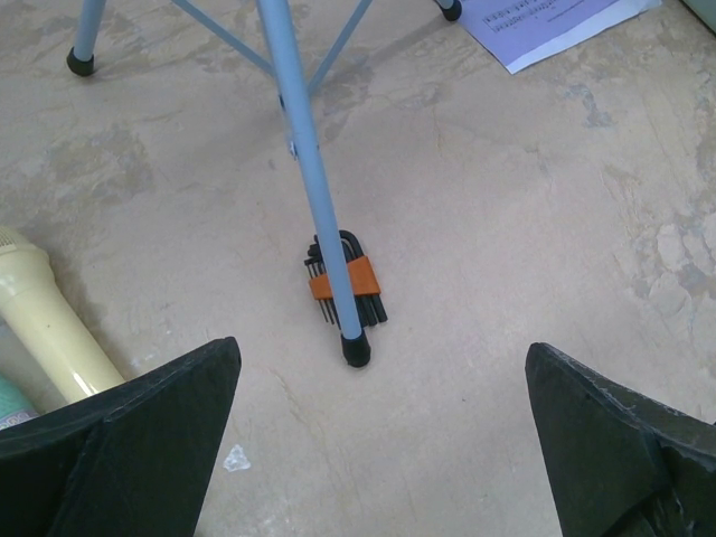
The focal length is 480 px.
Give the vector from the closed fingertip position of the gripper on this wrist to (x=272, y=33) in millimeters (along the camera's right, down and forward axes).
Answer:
(-49, -140, 92)

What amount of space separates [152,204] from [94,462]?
0.36 m

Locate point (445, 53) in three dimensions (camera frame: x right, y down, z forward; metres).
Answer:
(0.087, -0.212, 0.467)

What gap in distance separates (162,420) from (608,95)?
1.582 ft

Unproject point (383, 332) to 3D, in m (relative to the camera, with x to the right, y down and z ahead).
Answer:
(0.020, 0.048, 0.361)

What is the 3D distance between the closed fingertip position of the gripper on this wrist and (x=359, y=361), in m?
0.20

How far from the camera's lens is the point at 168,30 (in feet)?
1.59

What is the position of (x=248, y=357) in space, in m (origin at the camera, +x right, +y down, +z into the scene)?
(-0.077, 0.064, 0.357)

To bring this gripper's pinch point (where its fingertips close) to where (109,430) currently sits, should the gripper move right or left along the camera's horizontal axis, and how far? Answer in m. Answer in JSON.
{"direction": "left", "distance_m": 0.050}

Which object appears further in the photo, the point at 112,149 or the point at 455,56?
the point at 455,56

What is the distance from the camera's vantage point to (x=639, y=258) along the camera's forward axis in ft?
1.23

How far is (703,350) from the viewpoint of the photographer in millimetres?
345

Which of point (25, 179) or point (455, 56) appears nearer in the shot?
point (25, 179)

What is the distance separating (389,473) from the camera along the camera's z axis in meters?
0.32

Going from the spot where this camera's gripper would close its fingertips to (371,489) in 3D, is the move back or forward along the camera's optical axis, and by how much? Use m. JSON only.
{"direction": "forward", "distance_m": 0.171}

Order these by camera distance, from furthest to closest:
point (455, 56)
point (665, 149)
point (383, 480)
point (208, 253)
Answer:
point (455, 56) → point (665, 149) → point (208, 253) → point (383, 480)

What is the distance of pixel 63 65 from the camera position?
47.0 cm

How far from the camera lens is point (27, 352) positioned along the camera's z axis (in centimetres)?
36.4

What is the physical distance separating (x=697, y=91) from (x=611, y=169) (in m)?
0.14

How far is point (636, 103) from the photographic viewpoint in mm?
438

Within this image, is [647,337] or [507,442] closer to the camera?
[507,442]

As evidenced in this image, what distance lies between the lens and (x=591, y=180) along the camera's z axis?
406 millimetres

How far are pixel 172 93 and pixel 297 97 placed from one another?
0.826ft

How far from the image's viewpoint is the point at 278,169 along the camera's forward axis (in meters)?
0.42

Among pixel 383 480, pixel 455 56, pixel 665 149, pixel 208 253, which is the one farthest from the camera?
pixel 455 56

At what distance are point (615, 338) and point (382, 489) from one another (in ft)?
0.68

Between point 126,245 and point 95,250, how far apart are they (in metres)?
0.02
